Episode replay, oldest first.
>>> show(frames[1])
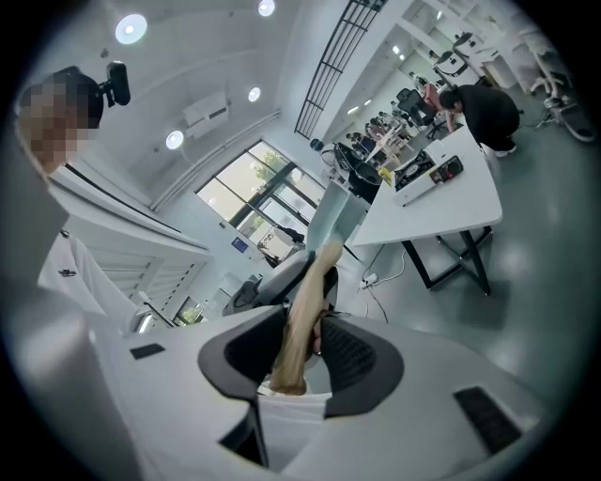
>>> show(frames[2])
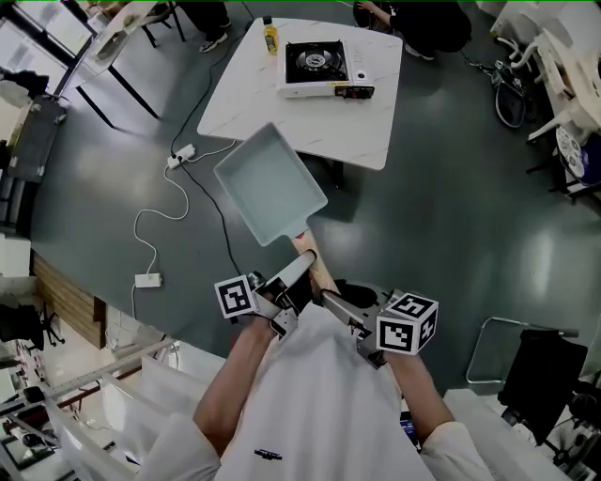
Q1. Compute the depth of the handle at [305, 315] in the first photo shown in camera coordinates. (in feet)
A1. 0.3 ft

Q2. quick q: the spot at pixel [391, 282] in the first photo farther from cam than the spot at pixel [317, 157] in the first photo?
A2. No

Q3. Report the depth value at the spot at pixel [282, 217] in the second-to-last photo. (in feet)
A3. 15.7 ft

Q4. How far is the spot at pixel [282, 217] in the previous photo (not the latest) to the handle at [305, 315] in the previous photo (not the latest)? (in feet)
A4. 15.7 ft

